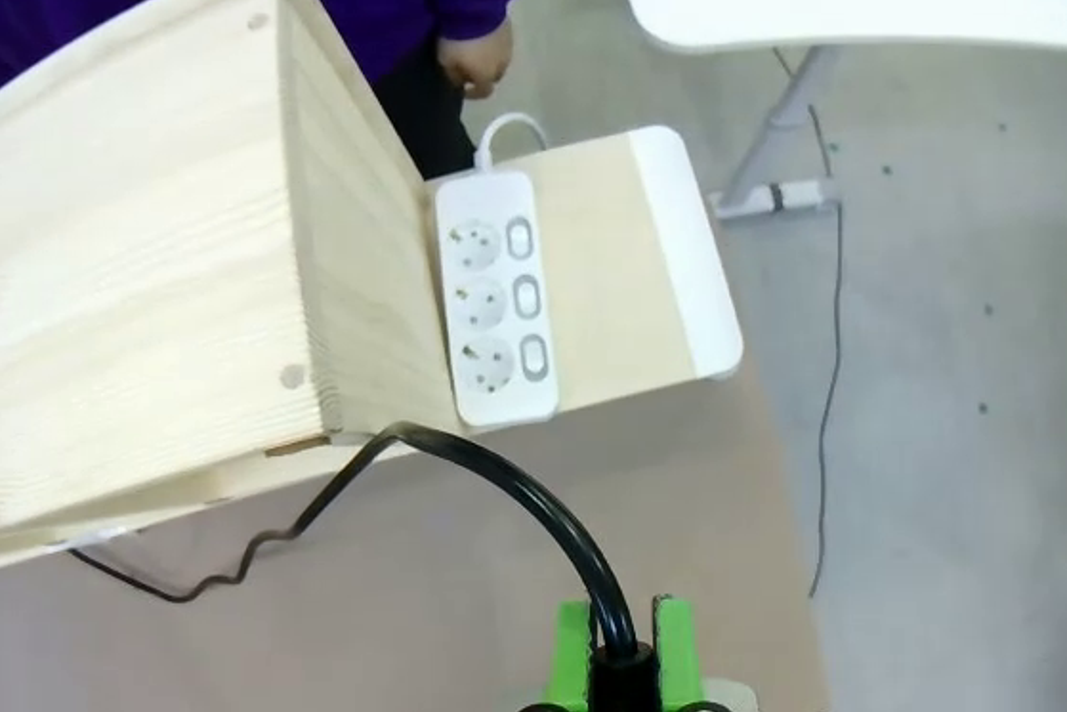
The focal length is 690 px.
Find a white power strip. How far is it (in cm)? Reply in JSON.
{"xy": [495, 289], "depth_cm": 44.9}
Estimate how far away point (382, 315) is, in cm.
30.1
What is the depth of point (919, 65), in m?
1.49
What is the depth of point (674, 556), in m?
0.55
